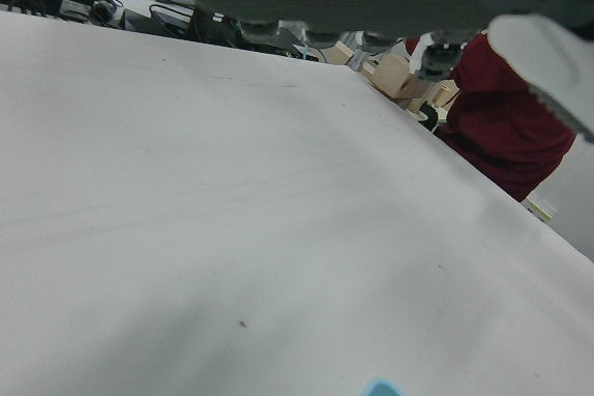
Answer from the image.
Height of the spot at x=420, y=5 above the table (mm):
319
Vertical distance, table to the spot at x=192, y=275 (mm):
0
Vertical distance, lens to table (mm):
324
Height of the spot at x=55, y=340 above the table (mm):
0
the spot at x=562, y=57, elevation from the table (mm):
326
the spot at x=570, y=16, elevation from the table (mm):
331
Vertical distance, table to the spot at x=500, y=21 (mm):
325
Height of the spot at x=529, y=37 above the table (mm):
325
